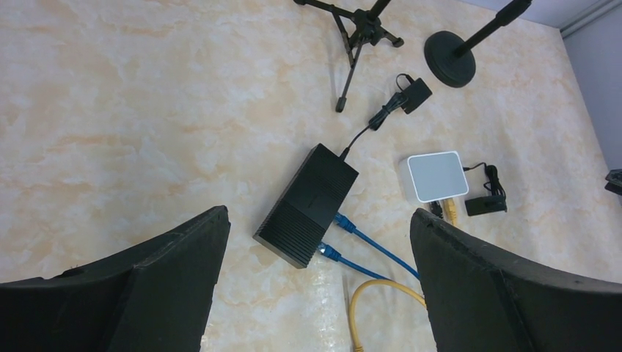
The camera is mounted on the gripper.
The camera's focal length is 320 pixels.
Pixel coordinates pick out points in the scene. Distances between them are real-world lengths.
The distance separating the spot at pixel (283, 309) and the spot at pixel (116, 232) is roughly 0.19 metres.
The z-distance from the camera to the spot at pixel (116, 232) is 0.31 metres.
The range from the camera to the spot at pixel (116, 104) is 0.34 metres.
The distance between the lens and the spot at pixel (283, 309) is 0.35 metres.
